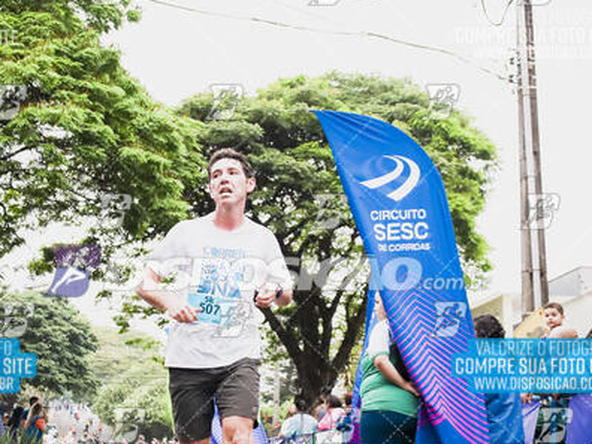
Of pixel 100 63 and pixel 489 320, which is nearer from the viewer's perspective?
pixel 489 320

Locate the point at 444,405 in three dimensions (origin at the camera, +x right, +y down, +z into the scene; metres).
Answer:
(0.82, 1.02, 5.27)

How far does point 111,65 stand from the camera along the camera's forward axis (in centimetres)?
1673

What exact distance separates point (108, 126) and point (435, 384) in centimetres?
1170

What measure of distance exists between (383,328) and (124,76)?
12483 millimetres

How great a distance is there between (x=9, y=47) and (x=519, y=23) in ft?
26.9

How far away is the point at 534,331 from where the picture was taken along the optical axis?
34.9 ft

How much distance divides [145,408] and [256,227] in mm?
48851

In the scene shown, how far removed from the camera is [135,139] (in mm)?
16733

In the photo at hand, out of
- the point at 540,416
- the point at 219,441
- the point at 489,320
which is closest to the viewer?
the point at 489,320

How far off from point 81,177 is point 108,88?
160 centimetres

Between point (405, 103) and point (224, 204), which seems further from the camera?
point (405, 103)

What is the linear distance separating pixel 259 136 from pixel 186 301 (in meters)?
19.7

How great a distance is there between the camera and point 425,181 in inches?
244

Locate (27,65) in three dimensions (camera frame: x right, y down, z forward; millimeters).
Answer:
(-4415, -2586, 15409)

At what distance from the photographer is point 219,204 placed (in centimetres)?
492

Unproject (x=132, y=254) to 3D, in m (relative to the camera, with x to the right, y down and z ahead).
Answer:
(-3.51, 0.70, 20.13)

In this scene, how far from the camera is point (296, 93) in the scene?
25.3 m

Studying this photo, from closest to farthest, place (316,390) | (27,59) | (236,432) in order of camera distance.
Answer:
1. (236,432)
2. (27,59)
3. (316,390)

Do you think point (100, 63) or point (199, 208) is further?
point (199, 208)

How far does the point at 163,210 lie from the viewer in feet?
55.3

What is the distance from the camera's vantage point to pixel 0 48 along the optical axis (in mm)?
15381

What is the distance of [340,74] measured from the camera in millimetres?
26714
